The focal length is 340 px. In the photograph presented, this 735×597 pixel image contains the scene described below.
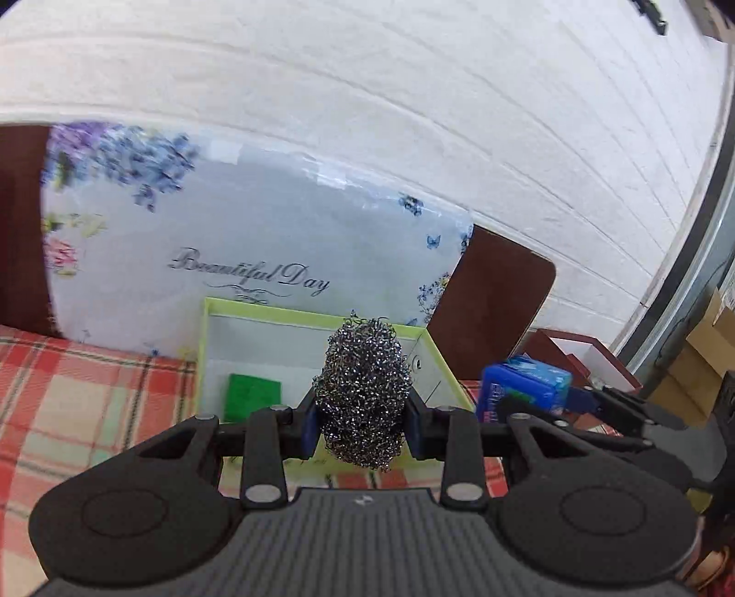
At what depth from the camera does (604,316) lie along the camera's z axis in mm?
675

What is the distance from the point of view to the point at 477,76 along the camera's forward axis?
0.30m

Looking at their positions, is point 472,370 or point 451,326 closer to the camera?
point 451,326

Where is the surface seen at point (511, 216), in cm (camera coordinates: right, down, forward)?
(20.7, -13.2, 43.0)

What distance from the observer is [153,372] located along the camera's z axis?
33.5cm

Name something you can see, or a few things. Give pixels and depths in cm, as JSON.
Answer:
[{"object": "green packet", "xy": [251, 396], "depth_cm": 34.6}, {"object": "gum tub", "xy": [523, 385], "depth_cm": 20.6}, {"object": "open light-green box", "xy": [317, 316], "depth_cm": 38.9}, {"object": "plaid cloth", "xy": [83, 394], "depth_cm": 26.3}, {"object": "steel wool scourer", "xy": [362, 390], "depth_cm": 12.6}]

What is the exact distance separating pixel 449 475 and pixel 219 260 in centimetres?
31.8

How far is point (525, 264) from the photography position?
460mm

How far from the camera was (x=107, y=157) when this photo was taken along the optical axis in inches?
8.90

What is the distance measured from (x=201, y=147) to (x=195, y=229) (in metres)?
0.08

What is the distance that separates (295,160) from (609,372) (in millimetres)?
784

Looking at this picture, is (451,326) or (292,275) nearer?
(292,275)

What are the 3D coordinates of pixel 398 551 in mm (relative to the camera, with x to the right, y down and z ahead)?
(6, 39, 45)

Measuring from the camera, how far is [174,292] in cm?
32.7

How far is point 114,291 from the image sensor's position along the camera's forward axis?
30.0cm

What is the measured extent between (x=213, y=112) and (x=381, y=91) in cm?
16.7

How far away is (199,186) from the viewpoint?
0.28m
